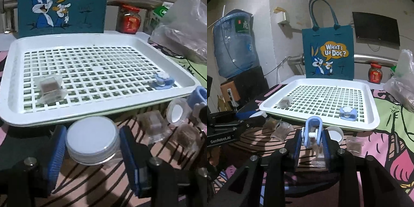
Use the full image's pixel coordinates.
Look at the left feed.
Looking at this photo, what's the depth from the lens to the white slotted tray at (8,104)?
About 17.1 centimetres.
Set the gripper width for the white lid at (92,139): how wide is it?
About 3.6 centimetres.
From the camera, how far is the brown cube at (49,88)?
About 20.8 centimetres.
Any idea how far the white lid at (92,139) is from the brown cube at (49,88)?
About 11.9 centimetres.
